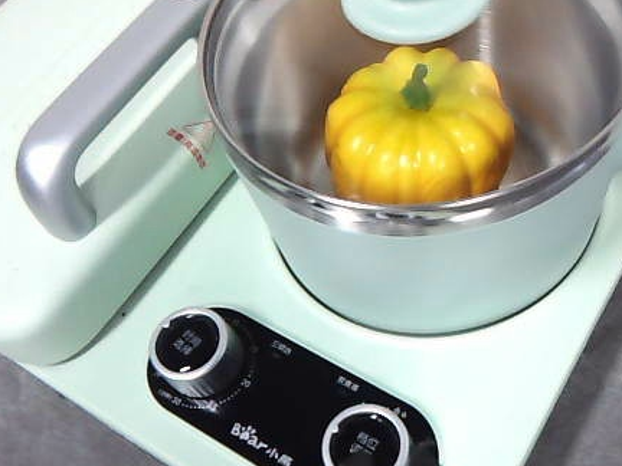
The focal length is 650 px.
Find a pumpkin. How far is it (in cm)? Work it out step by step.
Position in the image: (421, 121)
Edge pixels: (326, 125), (513, 125)
Size in the image = 513 - 326 = 187 px
Physical size ≈ 7.7 cm
Distance from the camera = focal length * physical size / size in the image = 650 * 7.7 / 187 = 26.8 cm
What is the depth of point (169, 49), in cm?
27.2
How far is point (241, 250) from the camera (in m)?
0.30
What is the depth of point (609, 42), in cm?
22.9
